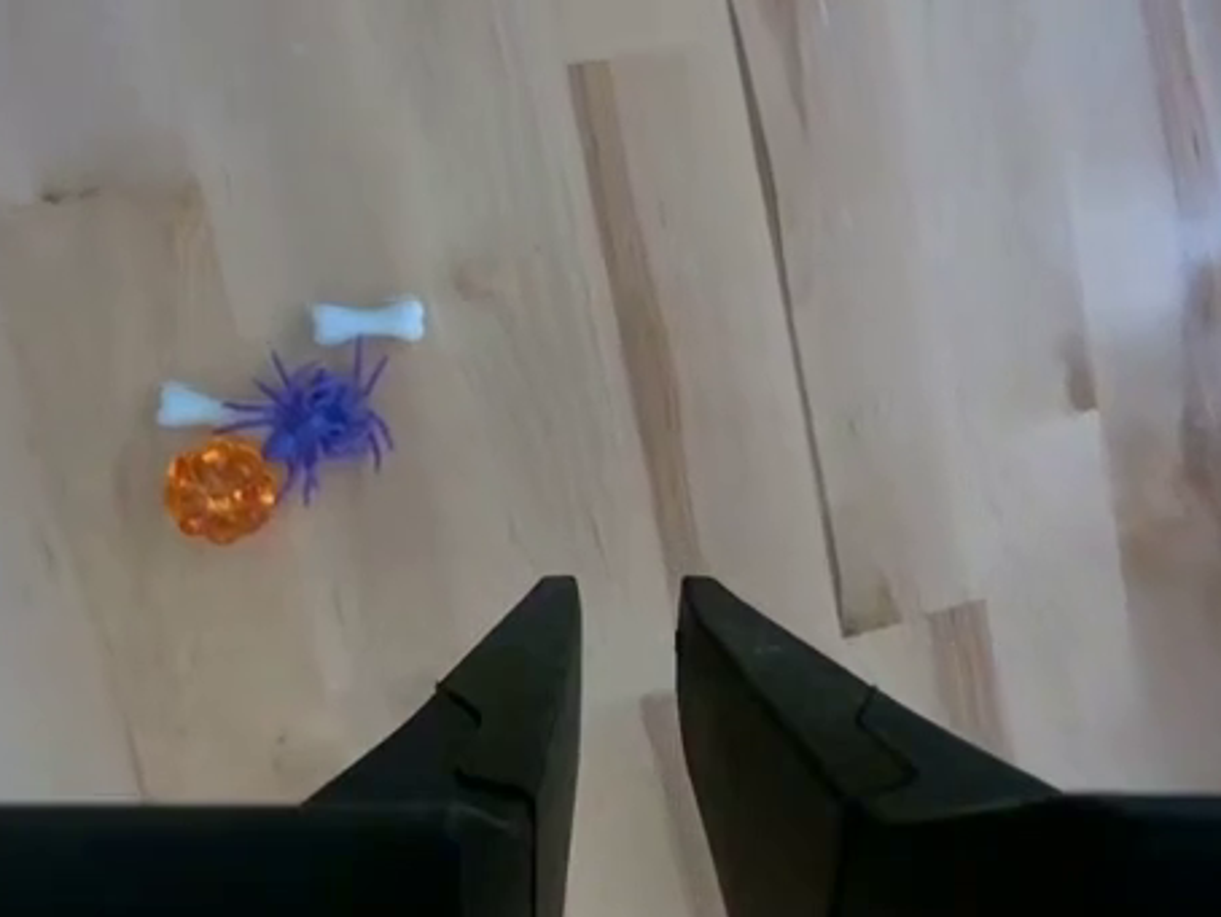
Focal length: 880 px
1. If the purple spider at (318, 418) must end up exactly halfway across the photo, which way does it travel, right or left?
Right.
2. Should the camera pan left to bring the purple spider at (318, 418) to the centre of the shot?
Yes.
